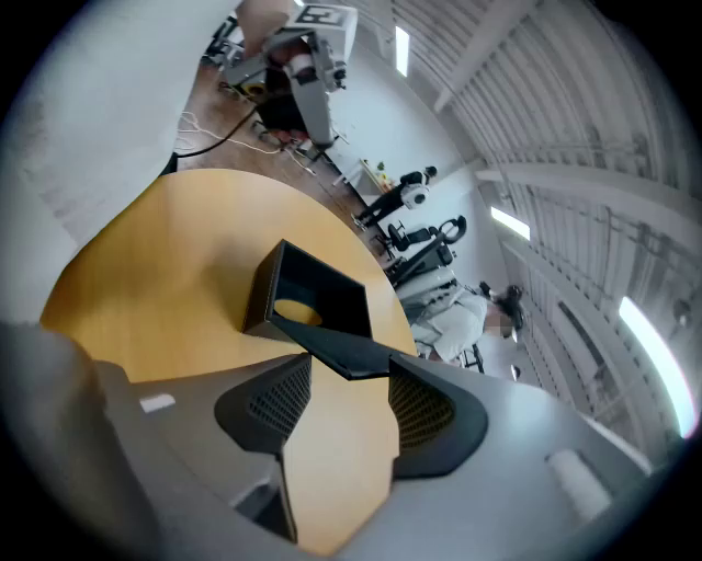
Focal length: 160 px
1. Where along the depth axis is the box at (319, 290), counting from the camera (cm)? Reply in plain English.
Estimated at 26.7 centimeters.
2. What's the range from the camera to the spot at pixel (264, 274) (cm)? Reply in plain English.
About 16.4 centimeters from the camera.
3. From the camera, how far is the spot at pixel (278, 353) (cm)? Reply in plain English.
Looks like 18.2 centimeters.
4. I'd like to know which is nearer the camera: the spot at pixel (269, 295) or the spot at pixel (270, 270). Reply in plain English.
Looks like the spot at pixel (269, 295).
5. depth of the spot at pixel (286, 255)
[cm] Reply in plain English.
Approximately 18.6 centimeters.
6. Say which is nearer to the lens: the spot at pixel (319, 365) or the spot at pixel (252, 295). Reply in plain English.
Closer: the spot at pixel (252, 295)
7. Tell me the distance between the box at (319, 290) and the spot at pixel (286, 255). [cm] Reply in plain English.
Roughly 9.7 centimeters.
